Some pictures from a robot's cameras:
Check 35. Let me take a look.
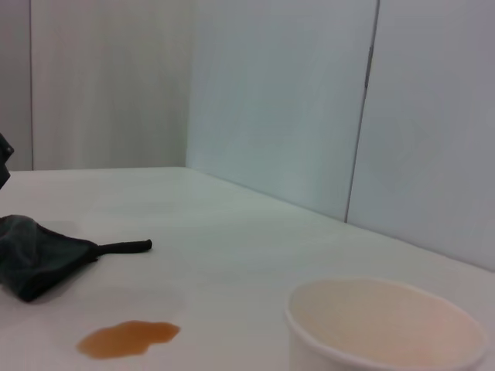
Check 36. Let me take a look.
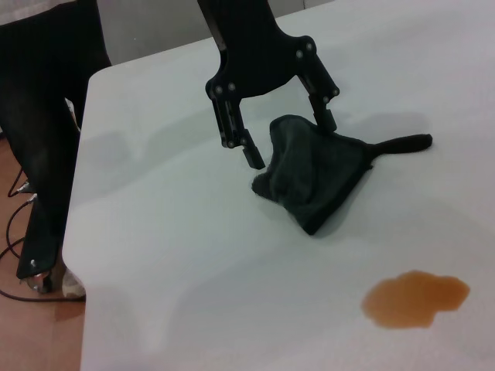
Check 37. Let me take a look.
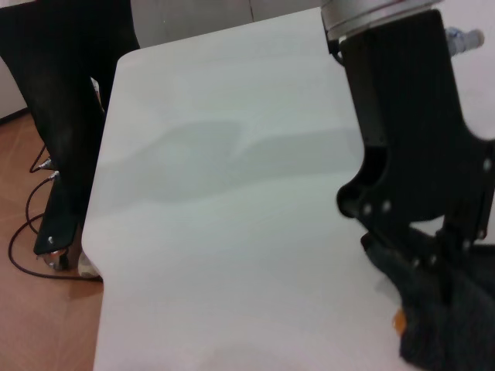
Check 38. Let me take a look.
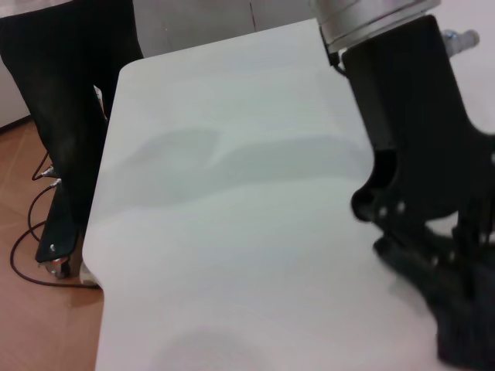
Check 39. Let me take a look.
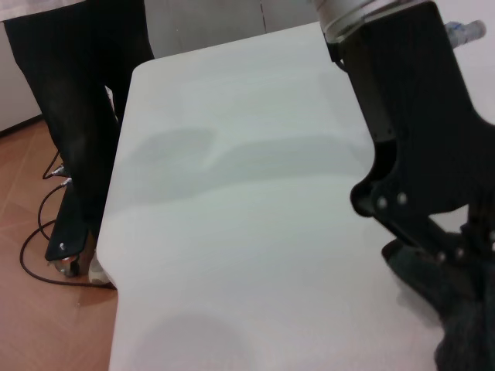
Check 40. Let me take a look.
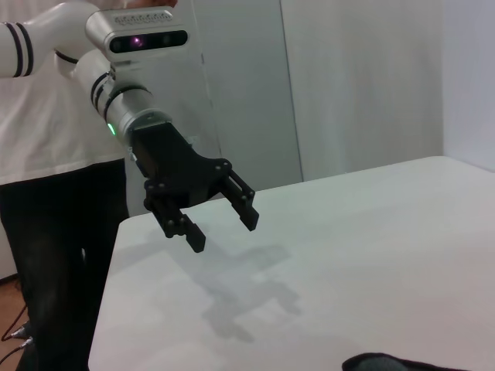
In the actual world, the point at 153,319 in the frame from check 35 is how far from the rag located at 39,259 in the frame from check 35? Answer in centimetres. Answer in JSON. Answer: {"value_cm": 10.6}
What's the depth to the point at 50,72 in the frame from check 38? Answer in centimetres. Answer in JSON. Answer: {"value_cm": 115.3}
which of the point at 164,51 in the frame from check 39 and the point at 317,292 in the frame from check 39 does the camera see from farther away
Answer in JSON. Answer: {"value": "point at 164,51 in the frame from check 39"}
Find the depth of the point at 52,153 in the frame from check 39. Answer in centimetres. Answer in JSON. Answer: {"value_cm": 199.2}
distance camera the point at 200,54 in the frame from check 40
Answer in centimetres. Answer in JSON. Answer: {"value_cm": 183.8}
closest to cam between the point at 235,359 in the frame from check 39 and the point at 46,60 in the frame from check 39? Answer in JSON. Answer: {"value": "point at 235,359 in the frame from check 39"}
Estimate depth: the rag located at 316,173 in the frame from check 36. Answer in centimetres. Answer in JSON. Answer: {"value_cm": 36.1}
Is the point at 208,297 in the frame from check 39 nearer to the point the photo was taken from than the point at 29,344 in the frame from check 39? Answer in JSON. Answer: {"value": true}
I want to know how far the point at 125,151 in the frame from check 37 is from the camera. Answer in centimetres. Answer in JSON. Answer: {"value_cm": 47.0}
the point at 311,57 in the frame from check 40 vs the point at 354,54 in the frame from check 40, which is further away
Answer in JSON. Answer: {"value": "point at 311,57 in the frame from check 40"}
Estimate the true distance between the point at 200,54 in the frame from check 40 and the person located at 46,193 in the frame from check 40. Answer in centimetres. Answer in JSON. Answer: {"value_cm": 86.8}
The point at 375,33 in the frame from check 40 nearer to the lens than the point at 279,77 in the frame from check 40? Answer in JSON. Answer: {"value": true}
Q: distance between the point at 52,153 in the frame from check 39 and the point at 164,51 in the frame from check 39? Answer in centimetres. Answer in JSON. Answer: {"value_cm": 67.1}
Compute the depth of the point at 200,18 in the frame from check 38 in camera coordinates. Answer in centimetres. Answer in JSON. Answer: {"value_cm": 177.9}
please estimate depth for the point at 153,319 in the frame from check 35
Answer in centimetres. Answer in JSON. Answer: {"value_cm": 31.6}
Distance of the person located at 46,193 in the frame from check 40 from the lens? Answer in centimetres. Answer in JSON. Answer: {"value_cm": 124.3}
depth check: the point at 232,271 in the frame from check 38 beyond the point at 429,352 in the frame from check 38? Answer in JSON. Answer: {"value": true}
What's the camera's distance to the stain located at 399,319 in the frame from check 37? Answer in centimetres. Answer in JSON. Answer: {"value_cm": 27.2}
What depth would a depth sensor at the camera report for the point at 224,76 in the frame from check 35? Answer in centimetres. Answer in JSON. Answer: {"value_cm": 77.5}
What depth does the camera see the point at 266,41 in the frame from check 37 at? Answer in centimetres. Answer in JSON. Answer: {"value_cm": 61.0}
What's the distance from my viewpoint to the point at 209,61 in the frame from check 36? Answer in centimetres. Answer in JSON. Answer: {"value_cm": 62.6}
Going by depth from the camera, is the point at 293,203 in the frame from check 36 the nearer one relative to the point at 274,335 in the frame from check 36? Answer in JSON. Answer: {"value": false}
